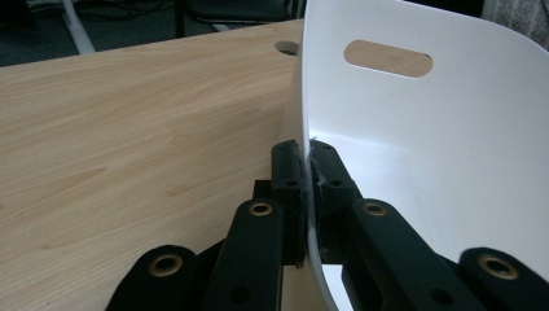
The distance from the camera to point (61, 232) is 8.1 in.
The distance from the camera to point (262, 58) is 16.6 in.
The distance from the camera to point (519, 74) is 8.9 in.
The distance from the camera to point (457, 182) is 10.4 in.
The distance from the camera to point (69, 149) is 10.1 in.
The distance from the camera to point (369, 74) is 10.4 in.
